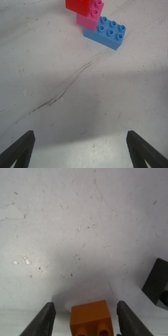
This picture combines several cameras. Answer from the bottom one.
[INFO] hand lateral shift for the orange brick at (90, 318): Right by 0.005 m.
